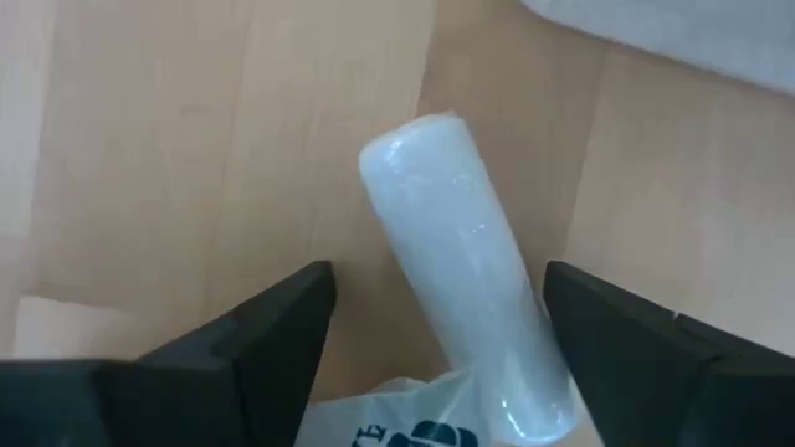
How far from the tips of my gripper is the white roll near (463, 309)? 0.5in
